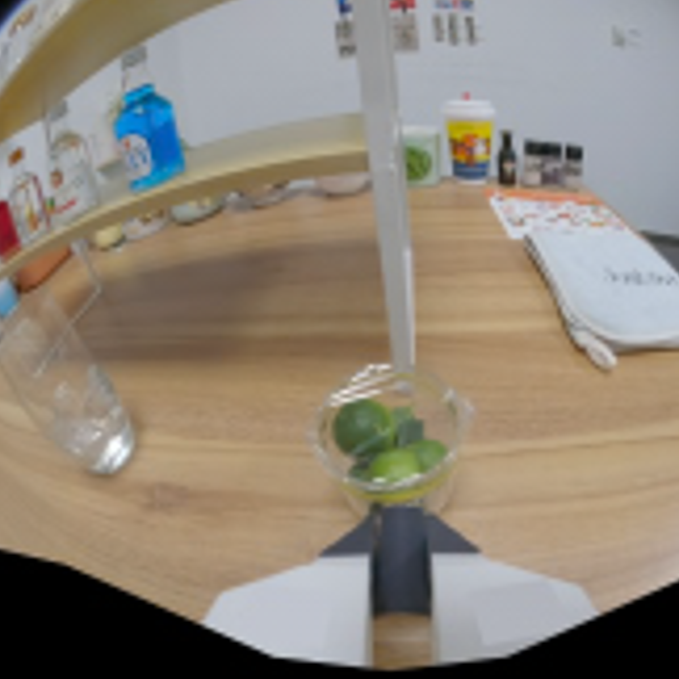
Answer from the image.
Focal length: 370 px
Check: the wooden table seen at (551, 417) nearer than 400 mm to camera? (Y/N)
Y

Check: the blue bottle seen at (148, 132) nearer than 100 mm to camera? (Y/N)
N

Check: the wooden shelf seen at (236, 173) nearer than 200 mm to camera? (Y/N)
Y

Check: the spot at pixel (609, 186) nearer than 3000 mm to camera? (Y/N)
Y

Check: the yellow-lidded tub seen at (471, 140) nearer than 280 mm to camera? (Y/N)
N

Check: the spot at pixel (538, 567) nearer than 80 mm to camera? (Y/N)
N

